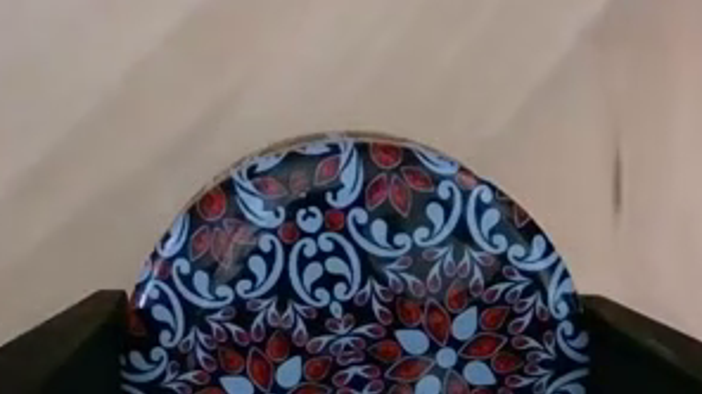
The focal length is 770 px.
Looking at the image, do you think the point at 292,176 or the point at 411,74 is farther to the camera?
the point at 411,74

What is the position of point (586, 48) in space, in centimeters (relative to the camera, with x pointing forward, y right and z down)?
(31.2, 9.2, -5.8)

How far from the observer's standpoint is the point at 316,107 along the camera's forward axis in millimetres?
158

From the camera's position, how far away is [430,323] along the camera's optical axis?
9.8cm

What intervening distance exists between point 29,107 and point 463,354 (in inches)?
4.02

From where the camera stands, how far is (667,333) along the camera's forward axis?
9.6 centimetres

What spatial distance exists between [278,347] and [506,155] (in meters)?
0.226

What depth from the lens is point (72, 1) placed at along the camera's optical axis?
0.497 ft

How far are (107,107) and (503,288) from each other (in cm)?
9.2

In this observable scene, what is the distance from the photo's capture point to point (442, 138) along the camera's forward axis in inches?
6.31

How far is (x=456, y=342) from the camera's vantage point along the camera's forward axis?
0.099m

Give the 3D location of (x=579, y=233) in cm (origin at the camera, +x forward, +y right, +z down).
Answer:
(31.2, 8.9, 1.4)

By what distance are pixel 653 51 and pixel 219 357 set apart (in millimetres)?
267

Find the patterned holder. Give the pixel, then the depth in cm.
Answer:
[356, 359], 9.8 cm

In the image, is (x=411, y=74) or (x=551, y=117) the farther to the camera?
(x=551, y=117)

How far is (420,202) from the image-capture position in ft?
0.317

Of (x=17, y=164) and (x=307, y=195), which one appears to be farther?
(x=17, y=164)

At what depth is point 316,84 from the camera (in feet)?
0.518
